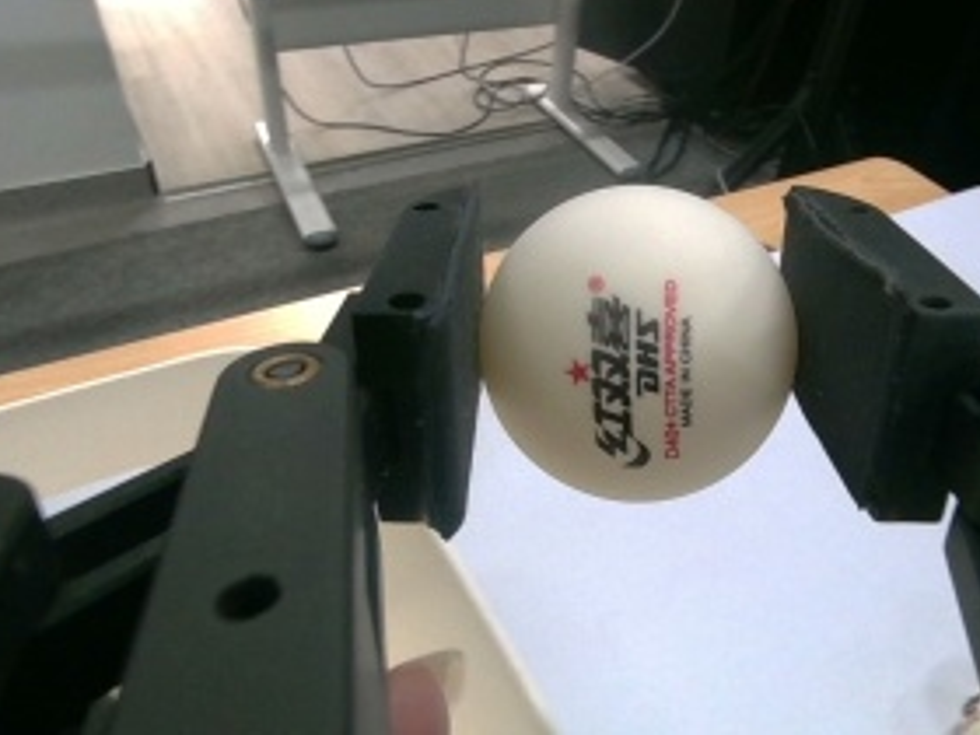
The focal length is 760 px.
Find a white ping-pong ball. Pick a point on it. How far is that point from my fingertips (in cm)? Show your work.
Where the fingertips would meet: at (617, 282), depth: about 10.8 cm
White ping-pong ball: at (638, 320), depth: about 9.8 cm
Forward = object depth - fingertip depth = 9.8 - 10.8 = -1.0 cm
Right of the fingertips: about 0.2 cm
Down from the fingertips: about 0.5 cm
Total distance = sqrt(forward^2 + right^2 + down^2) = sqrt((-1.0)^2 + 0.2^2 + 0.5^2) = 1.1 cm
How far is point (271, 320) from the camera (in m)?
0.481
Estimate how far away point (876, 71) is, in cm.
161.1
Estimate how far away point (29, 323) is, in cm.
135.9
